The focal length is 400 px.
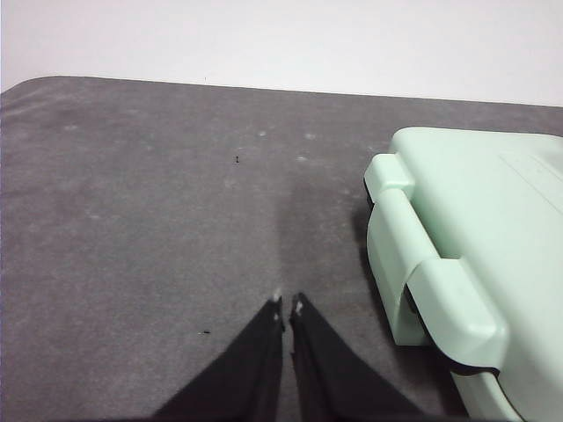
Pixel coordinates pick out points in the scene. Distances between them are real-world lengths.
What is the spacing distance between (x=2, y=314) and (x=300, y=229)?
0.728 feet

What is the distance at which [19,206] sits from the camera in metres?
0.348

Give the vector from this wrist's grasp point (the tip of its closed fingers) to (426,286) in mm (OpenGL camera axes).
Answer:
(68, -8, -77)

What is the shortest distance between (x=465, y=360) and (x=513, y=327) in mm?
25

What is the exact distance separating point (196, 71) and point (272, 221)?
1.316ft

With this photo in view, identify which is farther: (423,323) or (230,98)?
(230,98)

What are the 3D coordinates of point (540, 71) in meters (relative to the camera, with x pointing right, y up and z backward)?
(0.440, 0.244, -0.698)

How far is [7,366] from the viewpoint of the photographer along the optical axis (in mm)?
223

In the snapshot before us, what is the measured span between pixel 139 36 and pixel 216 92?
0.140 meters

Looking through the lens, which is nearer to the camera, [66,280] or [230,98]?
[66,280]

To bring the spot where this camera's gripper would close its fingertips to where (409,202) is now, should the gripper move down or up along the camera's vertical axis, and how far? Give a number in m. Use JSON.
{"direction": "up", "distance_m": 0.036}

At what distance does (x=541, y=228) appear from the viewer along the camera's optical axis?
0.220 m

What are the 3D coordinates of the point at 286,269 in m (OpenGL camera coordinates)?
(-0.001, -0.045, -0.309)

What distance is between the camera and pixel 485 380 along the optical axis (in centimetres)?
17.8

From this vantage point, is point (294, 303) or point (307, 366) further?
point (294, 303)

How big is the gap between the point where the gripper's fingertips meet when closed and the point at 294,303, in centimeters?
15.9

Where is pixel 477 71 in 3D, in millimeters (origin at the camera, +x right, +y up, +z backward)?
(325, 241, -690)

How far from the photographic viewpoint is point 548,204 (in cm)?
24.2

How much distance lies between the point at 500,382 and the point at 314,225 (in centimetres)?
20.9

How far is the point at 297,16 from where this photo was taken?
618 millimetres

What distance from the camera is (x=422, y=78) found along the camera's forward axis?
27.20 inches

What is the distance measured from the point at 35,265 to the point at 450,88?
0.676 m

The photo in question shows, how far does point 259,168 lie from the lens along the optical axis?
44.2cm

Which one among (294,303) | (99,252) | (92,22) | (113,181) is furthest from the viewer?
(92,22)

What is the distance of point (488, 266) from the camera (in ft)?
0.638

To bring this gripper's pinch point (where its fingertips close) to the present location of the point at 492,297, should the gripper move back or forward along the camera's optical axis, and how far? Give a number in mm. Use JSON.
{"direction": "forward", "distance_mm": 59}

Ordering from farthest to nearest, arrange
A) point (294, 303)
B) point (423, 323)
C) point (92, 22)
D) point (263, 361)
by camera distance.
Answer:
point (92, 22) > point (294, 303) > point (423, 323) > point (263, 361)
